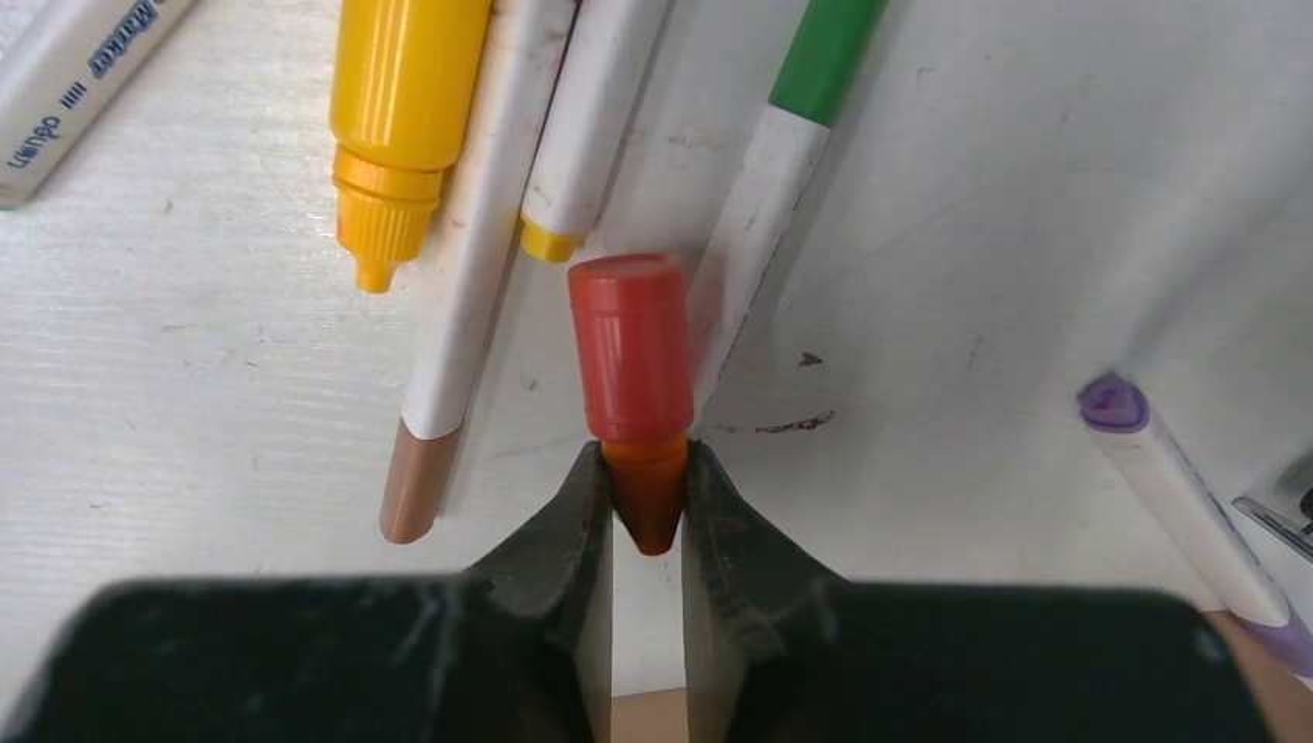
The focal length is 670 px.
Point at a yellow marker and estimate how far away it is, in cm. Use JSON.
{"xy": [407, 39], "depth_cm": 9.9}
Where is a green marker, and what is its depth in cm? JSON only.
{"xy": [827, 50], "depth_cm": 10.9}
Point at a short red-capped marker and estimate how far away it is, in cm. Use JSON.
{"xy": [626, 287], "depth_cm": 10.7}
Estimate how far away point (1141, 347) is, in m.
0.148
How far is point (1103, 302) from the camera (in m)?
0.143
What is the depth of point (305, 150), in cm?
12.1
